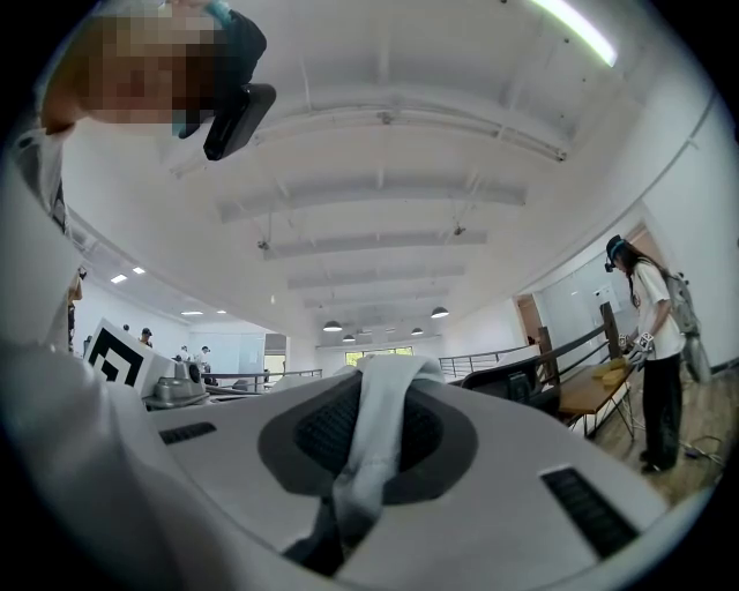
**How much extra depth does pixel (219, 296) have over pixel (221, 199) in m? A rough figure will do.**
0.5 m

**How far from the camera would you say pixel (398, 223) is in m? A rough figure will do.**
3.2 m

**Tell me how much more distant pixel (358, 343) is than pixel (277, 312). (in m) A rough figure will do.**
3.2 m

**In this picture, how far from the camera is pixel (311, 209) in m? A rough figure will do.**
2.7 m

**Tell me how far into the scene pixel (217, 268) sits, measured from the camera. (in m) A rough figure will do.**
2.4 m

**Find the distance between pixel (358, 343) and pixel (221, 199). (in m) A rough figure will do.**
6.9 m

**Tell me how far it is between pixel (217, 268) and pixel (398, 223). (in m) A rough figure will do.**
3.4 m

